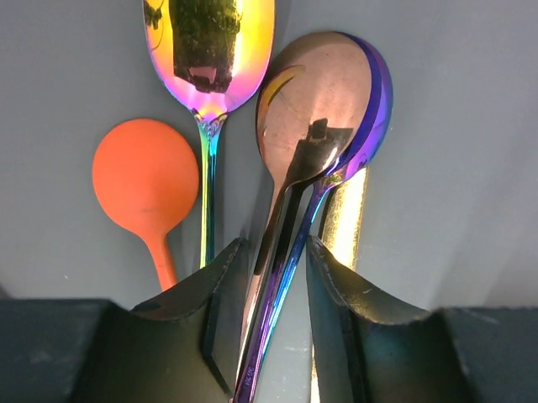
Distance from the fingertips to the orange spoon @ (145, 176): 6.3 centimeters.
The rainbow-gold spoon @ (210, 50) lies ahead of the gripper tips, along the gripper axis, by 2.1 centimeters.
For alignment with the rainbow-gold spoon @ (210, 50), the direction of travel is left.
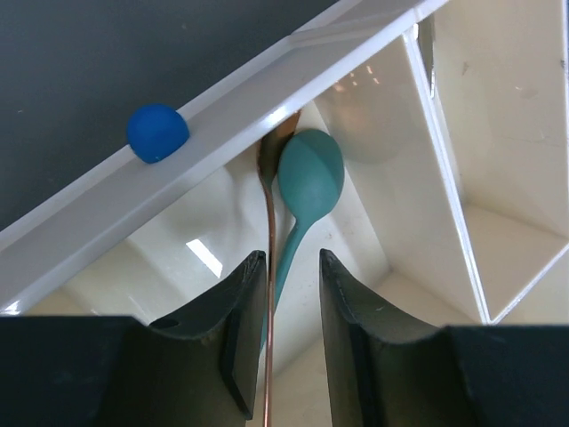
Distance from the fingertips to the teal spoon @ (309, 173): 4.3 centimeters.
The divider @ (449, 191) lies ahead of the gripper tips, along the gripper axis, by 1.2 centimeters.
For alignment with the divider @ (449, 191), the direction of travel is right.
